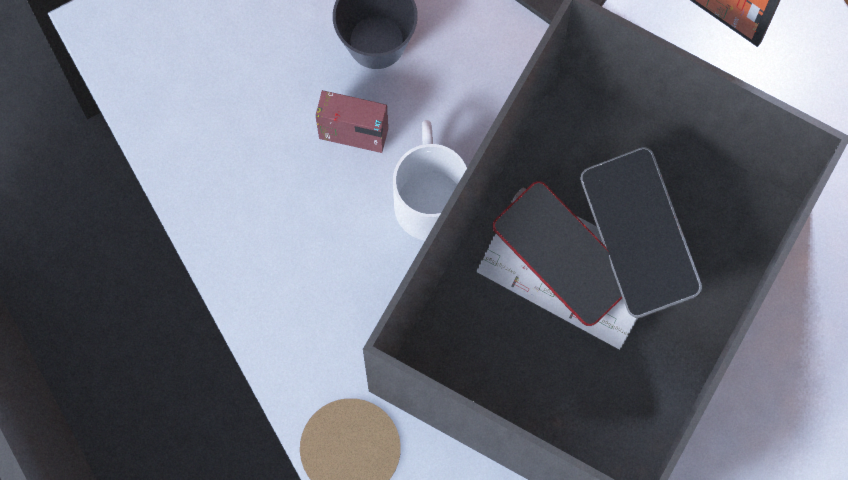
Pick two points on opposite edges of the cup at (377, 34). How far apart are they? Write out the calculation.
Real size: about 7.8 cm
Edges: (337, 34), (412, 34)
Size in the image = 412 - 337 = 75 px
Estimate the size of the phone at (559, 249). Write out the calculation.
Real size: about 14.2 cm
Edges: (514, 202), (614, 305)
Size in the image = sqrt((614 - 514)^2 + (305 - 202)^2) = 144 px
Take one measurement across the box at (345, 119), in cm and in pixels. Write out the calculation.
Real size: about 7.3 cm
Edges: (316, 113), (387, 129)
Size in the image = sqrt((387 - 316)^2 + (129 - 113)^2) = 73 px
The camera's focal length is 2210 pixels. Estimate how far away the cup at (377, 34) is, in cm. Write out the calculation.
Distance = focal length * real size / size in the image = 2210 * 7.8 / 75 = 229.8 cm
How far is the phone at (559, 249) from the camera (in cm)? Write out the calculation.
Distance = focal length * real size / size in the image = 2210 * 14.2 / 144 = 217.9 cm
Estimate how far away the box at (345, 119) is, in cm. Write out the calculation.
Distance = focal length * real size / size in the image = 2210 * 7.3 / 73 = 221.0 cm
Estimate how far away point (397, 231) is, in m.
2.274
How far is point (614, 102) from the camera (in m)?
2.305
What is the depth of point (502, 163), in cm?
225.5
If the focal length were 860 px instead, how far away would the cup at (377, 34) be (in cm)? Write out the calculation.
Distance = focal length * real size / size in the image = 860 * 7.8 / 75 = 89.4 cm
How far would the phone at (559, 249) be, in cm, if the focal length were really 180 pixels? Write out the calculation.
Distance = focal length * real size / size in the image = 180 * 14.2 / 144 = 17.8 cm
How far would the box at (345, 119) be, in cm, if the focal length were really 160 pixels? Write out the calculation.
Distance = focal length * real size / size in the image = 160 * 7.3 / 73 = 16.0 cm
